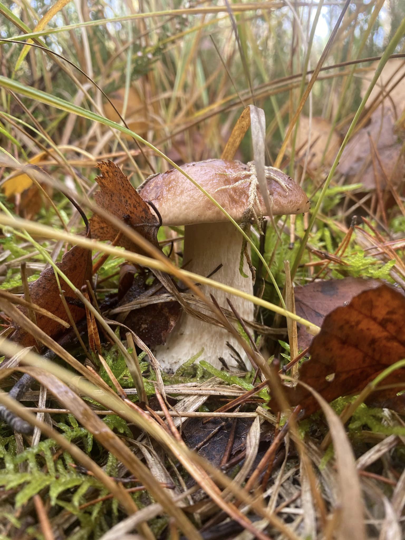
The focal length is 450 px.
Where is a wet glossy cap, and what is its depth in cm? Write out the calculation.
Position in the image: (230, 198)
Edges: (139, 193), (304, 193)
Size in pixels = 304 - 139 = 165 px
True size ≈ 6.3 cm
Depth = focal length · true size / size in pixels = 450 · 6.3 / 165 = 17.2 cm
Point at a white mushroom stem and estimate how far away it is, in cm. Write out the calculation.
Position in the image: (203, 263)
Edges: (197, 361), (223, 223)
Size in pixels = √((223 - 197)² + (361 - 223)²) = 140 px
True size ≈ 6.4 cm
Depth = focal length · true size / size in pixels = 450 · 6.4 / 140 = 20.6 cm
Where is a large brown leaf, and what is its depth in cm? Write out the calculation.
Position in the image: (52, 295)
Edges: (27, 346), (89, 229)
Size in pixels = √((89 - 27)² + (346 - 229)²) = 132 px
True size ≈ 5.0 cm
Depth = focal length · true size / size in pixels = 450 · 5.0 / 132 = 17.0 cm
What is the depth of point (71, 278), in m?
0.177
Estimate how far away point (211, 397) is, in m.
0.174
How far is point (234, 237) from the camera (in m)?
0.208
